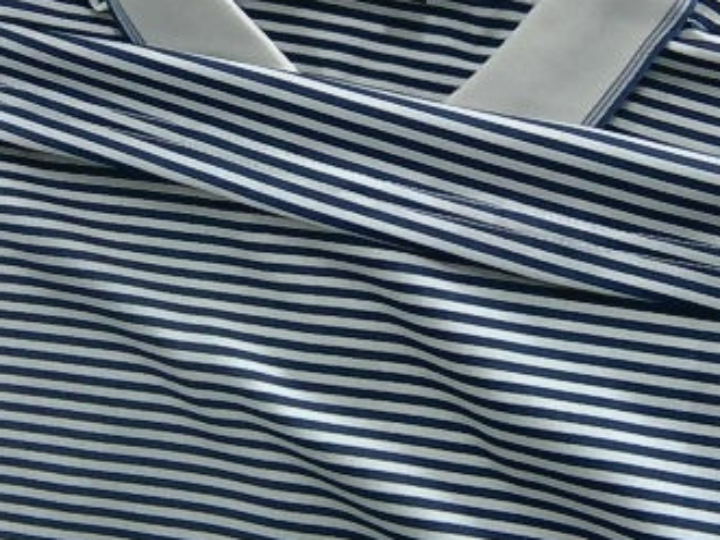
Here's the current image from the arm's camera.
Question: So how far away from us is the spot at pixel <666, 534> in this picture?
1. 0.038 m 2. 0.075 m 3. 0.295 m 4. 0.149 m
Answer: 3

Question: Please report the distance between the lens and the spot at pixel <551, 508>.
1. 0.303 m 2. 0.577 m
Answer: 1

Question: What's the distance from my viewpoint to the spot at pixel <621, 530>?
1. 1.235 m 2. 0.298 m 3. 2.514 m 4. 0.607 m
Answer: 2

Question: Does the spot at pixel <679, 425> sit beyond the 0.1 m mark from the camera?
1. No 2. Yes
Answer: 2

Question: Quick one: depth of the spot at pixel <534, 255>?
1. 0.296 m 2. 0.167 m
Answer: 1

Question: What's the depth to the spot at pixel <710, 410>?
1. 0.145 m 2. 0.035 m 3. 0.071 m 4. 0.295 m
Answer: 4

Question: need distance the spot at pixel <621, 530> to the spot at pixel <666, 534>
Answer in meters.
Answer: 0.013 m

